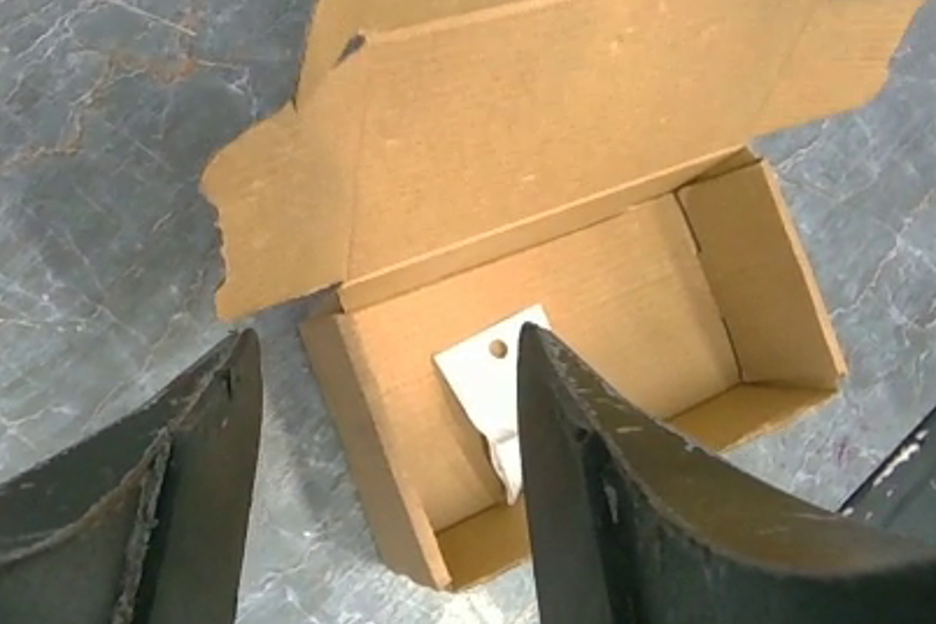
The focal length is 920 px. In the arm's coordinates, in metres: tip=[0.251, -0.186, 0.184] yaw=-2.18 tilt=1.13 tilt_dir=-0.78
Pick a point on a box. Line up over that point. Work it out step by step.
Box: at (566, 15)
Going straight down, the gripper lands at: (217, 401)
Offset right in the image ≈ 0.070 m
Offset up in the image ≈ 0.097 m
Image right, in the arm's axes = (cos(yaw), sin(yaw)) = (cos(-2.18), sin(-2.18)) = (-0.572, -0.820)
Image up, in the arm's axes = (-sin(yaw), cos(yaw)) = (0.820, -0.572)
Move = offset right × image right + offset up × image up = 0.070 × (-0.572, -0.820) + 0.097 × (0.820, -0.572) = (0.040, -0.113) m
Target = tip + move = (0.251, -0.186) + (0.040, -0.113) = (0.291, -0.299) m
Distance to move = √(0.040² + (-0.113)²) = 0.120 m
Lined up already (within 0.02 m)? 0.120 ≥ 0.02, so no
